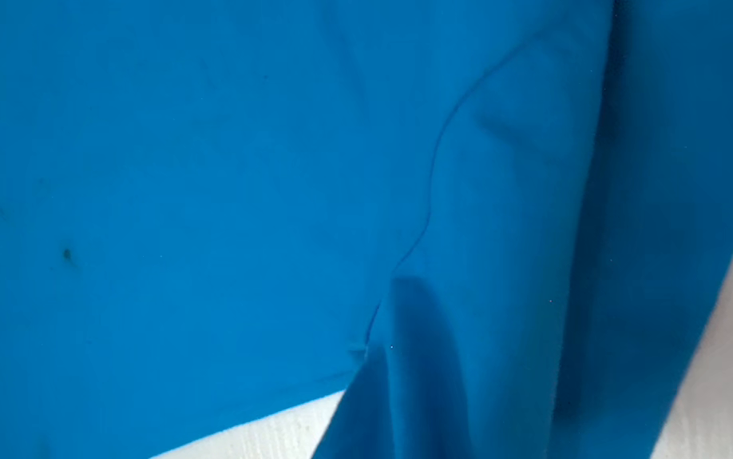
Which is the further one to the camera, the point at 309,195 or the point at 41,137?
the point at 41,137

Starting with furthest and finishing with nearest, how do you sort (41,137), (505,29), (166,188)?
(41,137), (166,188), (505,29)

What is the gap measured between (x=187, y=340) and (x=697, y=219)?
178 mm

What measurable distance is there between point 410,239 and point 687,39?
0.084 m

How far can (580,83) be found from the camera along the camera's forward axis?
0.120 meters

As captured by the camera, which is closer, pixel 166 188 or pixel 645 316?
pixel 645 316

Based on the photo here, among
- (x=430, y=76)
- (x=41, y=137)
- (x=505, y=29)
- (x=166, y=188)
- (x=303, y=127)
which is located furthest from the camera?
(x=41, y=137)

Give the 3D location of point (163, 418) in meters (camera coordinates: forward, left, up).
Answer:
(0.226, 0.082, -0.073)

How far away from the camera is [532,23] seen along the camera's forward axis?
0.123 m

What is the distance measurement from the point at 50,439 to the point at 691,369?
0.278 m

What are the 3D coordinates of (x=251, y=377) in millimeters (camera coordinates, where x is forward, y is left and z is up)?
(199, 41, -51)

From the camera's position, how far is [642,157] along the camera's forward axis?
0.127 m

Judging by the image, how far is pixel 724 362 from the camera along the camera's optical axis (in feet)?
0.405

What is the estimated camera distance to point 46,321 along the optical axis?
0.840 ft

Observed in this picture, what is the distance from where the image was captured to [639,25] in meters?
0.123

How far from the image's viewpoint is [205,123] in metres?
0.195

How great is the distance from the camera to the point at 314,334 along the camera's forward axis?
18.2 centimetres

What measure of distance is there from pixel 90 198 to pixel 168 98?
5.7 centimetres

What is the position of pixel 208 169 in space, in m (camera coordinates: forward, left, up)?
(0.197, 0.053, 0.018)

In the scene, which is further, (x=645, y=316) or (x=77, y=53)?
(x=77, y=53)

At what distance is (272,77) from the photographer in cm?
18.0

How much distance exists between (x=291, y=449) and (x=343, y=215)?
0.085 metres

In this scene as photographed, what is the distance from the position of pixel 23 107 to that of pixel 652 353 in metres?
0.252
